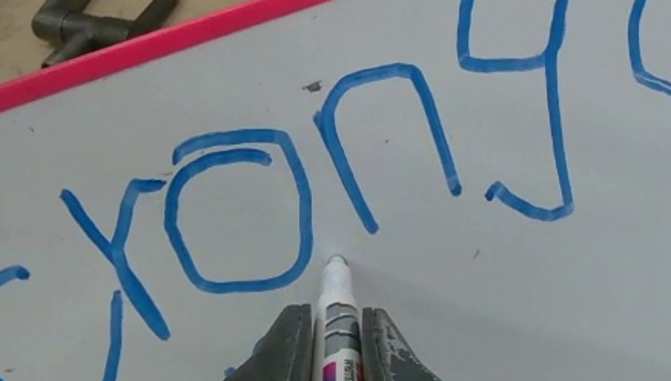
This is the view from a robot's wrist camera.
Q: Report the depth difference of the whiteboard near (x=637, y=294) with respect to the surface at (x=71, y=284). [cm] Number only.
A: 3.0
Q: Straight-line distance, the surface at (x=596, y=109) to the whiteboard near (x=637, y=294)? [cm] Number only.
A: 6.1
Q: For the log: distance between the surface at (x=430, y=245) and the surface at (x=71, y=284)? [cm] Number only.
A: 9.6
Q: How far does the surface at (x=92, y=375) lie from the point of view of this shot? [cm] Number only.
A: 17.9
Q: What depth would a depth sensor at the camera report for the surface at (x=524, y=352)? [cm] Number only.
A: 20.0
